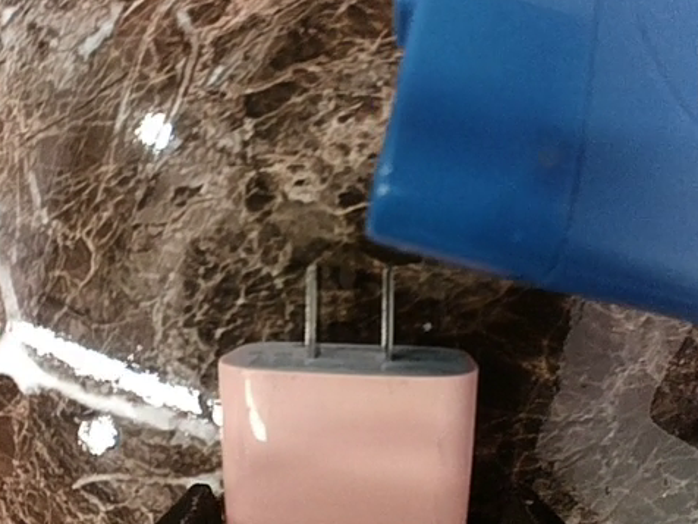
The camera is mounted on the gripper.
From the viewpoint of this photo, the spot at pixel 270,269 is 99 millimetres away.
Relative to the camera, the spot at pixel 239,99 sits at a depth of 100 millimetres.
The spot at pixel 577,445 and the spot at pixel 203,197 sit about 94 millimetres from each other.
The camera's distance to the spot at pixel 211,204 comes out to 100 millimetres.
